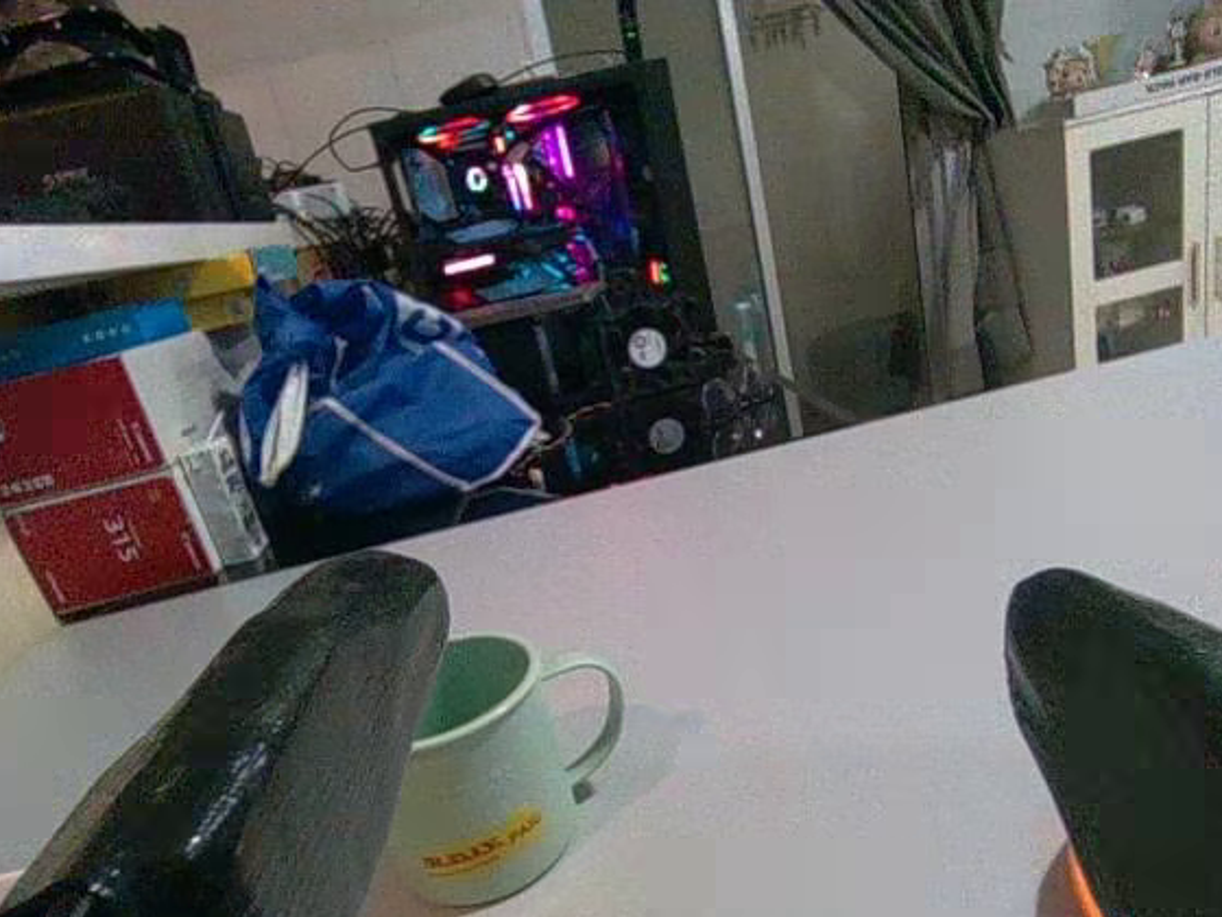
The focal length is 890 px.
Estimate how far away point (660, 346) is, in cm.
104.2
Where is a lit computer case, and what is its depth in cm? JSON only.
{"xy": [529, 188], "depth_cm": 126.1}
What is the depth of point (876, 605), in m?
0.471
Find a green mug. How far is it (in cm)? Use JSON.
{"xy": [494, 754], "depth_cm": 31.8}
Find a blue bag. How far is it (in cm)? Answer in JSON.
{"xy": [374, 418], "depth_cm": 82.8}
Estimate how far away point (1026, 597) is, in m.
0.100
